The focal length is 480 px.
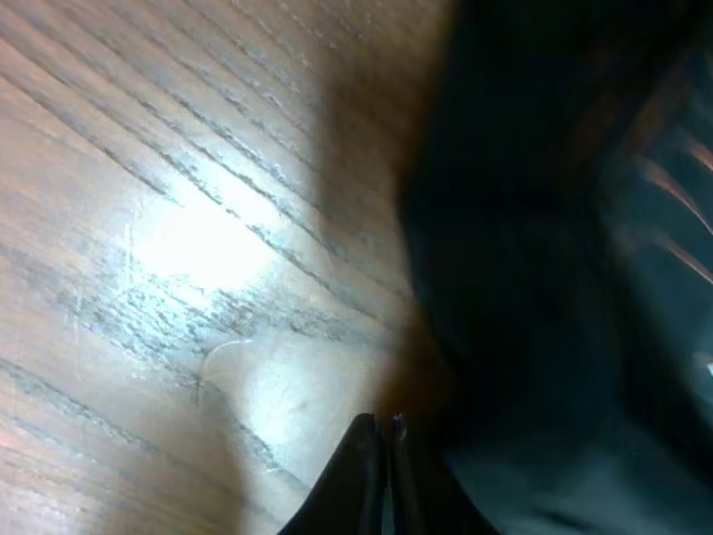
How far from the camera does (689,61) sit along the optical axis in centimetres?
11.4

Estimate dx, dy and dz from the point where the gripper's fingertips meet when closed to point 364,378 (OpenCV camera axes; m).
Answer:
(-0.002, 0.001, 0.056)

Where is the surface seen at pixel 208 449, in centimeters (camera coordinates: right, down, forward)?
(-4.8, 5.9, 16.0)

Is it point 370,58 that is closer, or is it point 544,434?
point 370,58

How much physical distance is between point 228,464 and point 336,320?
64 mm

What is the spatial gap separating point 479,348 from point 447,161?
0.058 m

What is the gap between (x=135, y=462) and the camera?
0.527 ft

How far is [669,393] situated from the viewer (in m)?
0.150

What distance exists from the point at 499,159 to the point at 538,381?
0.071m

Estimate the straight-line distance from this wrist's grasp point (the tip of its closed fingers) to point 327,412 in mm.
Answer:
63

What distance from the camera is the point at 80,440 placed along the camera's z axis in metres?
0.157

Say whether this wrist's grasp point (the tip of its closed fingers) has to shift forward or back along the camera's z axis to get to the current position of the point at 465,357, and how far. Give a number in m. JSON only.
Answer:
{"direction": "forward", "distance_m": 0.051}

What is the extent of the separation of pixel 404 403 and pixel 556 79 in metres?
0.104

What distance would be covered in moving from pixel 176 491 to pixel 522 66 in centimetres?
16.8

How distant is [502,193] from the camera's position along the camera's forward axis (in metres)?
0.127

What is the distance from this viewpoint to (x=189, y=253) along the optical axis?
13.5cm

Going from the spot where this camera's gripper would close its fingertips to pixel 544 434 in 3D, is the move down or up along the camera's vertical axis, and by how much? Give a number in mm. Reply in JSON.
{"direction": "down", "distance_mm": 21}

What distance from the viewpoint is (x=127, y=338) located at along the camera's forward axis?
0.144 m

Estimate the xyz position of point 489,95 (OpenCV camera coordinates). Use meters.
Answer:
(0.033, -0.043, 0.119)

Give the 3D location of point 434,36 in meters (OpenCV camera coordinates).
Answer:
(0.019, -0.056, 0.116)

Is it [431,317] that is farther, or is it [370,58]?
[431,317]

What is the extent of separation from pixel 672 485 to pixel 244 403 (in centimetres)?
15.3

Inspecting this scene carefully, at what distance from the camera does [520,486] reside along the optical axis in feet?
0.532

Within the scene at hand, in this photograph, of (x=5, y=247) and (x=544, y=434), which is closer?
(x=5, y=247)

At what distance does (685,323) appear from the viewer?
14.0 centimetres
